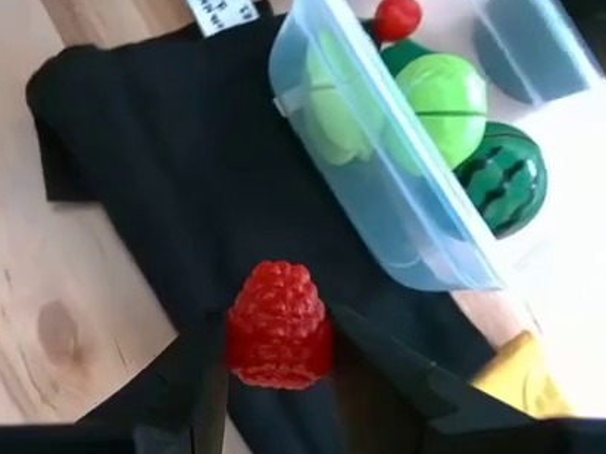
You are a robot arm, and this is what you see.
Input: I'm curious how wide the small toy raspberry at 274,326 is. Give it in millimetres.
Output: 21
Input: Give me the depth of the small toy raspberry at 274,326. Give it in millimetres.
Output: 96
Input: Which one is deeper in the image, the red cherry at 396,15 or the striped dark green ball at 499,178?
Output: red cherry
